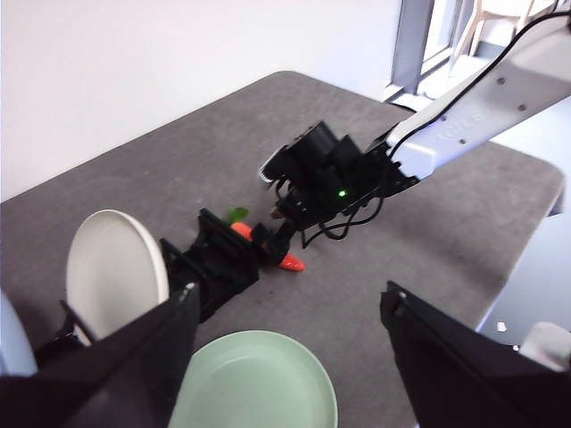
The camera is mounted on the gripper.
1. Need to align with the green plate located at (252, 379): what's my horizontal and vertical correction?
left: 4.9 centimeters, then down: 29.7 centimeters
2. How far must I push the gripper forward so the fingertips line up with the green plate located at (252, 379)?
around 28.6 centimeters
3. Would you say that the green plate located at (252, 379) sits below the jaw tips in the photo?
yes
